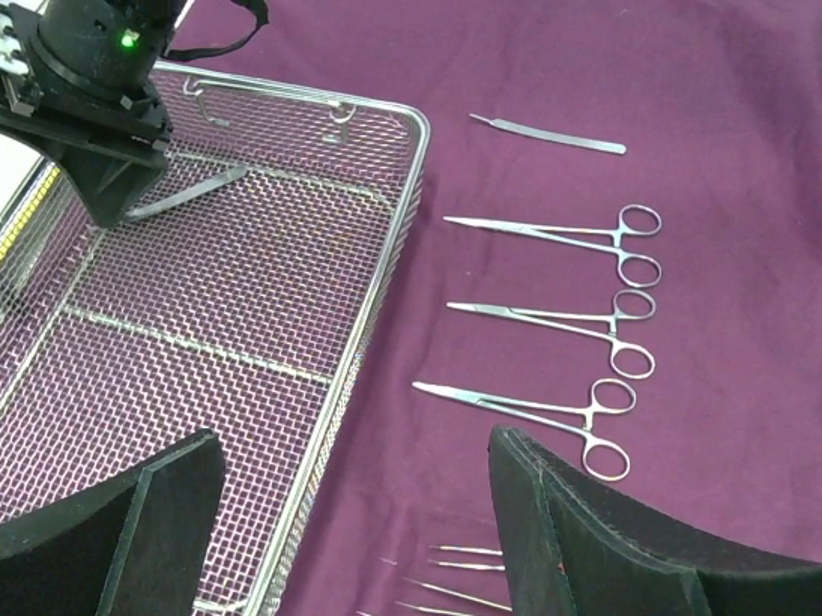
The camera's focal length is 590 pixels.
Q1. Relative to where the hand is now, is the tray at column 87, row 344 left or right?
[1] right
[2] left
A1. 2

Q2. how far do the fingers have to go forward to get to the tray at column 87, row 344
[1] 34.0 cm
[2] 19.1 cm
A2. 2

